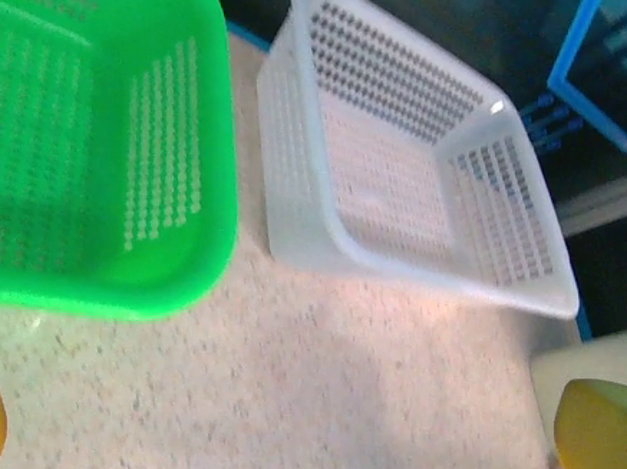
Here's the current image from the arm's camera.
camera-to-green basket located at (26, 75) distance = 36.7 centimetres.
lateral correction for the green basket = Left.
